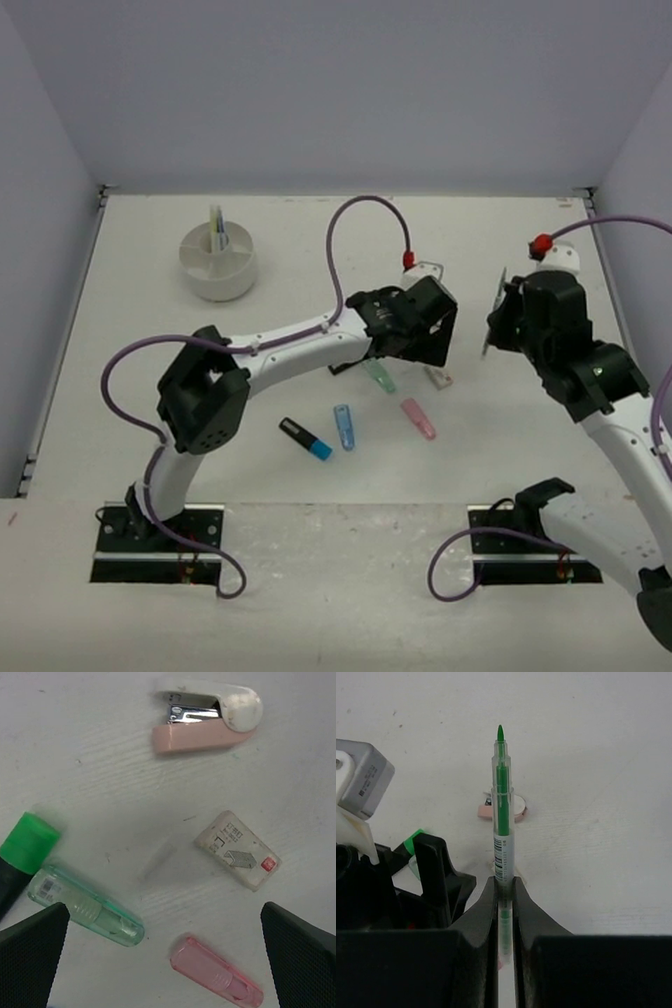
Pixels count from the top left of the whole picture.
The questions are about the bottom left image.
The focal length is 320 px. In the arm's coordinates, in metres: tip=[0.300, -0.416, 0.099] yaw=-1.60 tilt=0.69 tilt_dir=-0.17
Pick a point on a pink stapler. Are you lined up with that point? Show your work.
Pink stapler: at (206, 719)
Spot straight below the gripper: (151, 887)
Gap right in the image ~ 0.032 m
Gap up in the image ~ 0.108 m
Image right, in the arm's axes = (cos(yaw), sin(yaw)) = (cos(-1.60), sin(-1.60)) = (-0.029, -1.000)
Image up, in the arm's axes = (-sin(yaw), cos(yaw)) = (1.000, -0.029)
Move = gap right * image right + gap up * image up = 0.032 * (-0.029, -1.000) + 0.108 * (1.000, -0.029) = (0.107, -0.035) m
Target = tip + move = (0.300, -0.416) + (0.107, -0.035) = (0.407, -0.451) m
Length of the move = sqrt(0.107**2 + (-0.035)**2) = 0.113 m
Lined up (within 0.02 m)? 0.113 >= 0.02, so no
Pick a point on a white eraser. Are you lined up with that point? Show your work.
White eraser: at (238, 850)
Spot straight below the gripper: (151, 887)
Gap right in the image ~ 0.058 m
Gap up in the image ~ 0.028 m
Image right, in the arm's axes = (cos(yaw), sin(yaw)) = (cos(-1.60), sin(-1.60)) = (-0.029, -1.000)
Image up, in the arm's axes = (-sin(yaw), cos(yaw)) = (1.000, -0.029)
Move = gap right * image right + gap up * image up = 0.058 * (-0.029, -1.000) + 0.028 * (1.000, -0.029) = (0.026, -0.059) m
Target = tip + move = (0.300, -0.416) + (0.026, -0.059) = (0.326, -0.475) m
Length of the move = sqrt(0.026**2 + (-0.059)**2) = 0.064 m
Lined up (within 0.02 m)? 0.064 >= 0.02, so no
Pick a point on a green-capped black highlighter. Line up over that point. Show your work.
Green-capped black highlighter: at (1, 879)
Spot straight below the gripper: (151, 887)
Gap right in the image ~ -0.097 m
Gap up in the image ~ 0.009 m
Image right, in the arm's axes = (cos(yaw), sin(yaw)) = (cos(-1.60), sin(-1.60)) = (-0.029, -1.000)
Image up, in the arm's axes = (-sin(yaw), cos(yaw)) = (1.000, -0.029)
Move = gap right * image right + gap up * image up = -0.097 * (-0.029, -1.000) + 0.009 * (1.000, -0.029) = (0.012, 0.097) m
Target = tip + move = (0.300, -0.416) + (0.012, 0.097) = (0.312, -0.319) m
Length of the move = sqrt(0.012**2 + 0.097**2) = 0.098 m
Lined up to begin with (within 0.02 m)? 0.098 >= 0.02, so no
